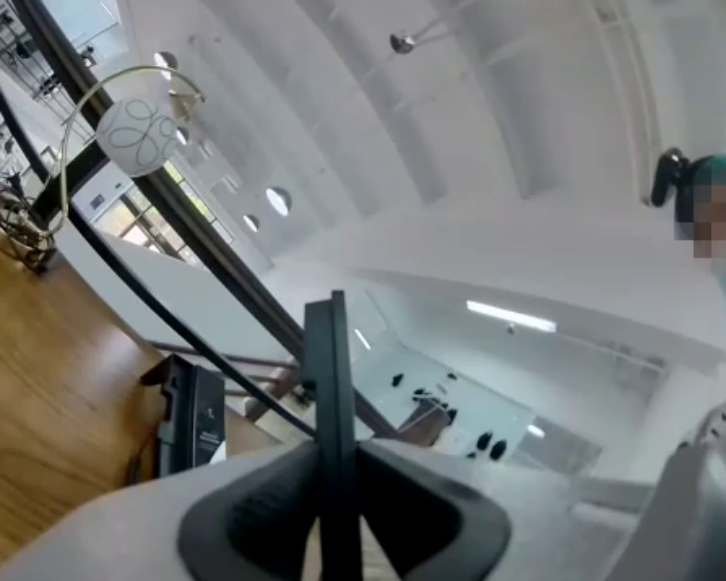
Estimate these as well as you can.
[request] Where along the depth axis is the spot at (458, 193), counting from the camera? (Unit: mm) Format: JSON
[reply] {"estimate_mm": 3528}
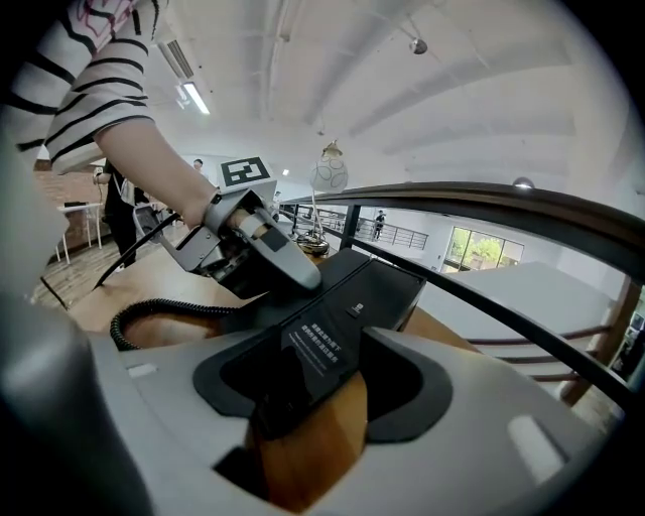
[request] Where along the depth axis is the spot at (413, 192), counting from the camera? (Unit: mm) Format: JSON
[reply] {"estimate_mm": 369}
